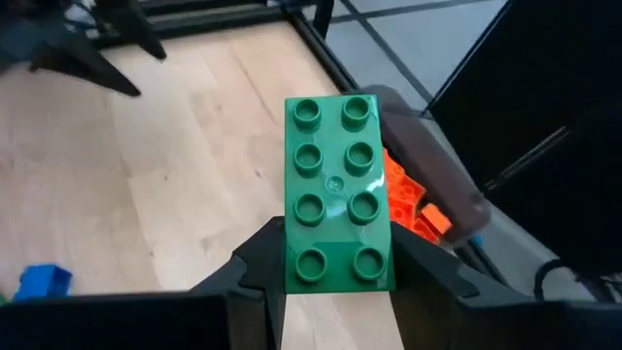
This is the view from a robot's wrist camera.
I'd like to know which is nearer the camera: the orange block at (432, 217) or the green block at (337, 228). The green block
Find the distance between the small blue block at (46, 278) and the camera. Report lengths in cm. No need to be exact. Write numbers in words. Twenty-five centimetres
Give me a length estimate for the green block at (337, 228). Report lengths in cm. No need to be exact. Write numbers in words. Six centimetres
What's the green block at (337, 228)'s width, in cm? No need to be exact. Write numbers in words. Three centimetres
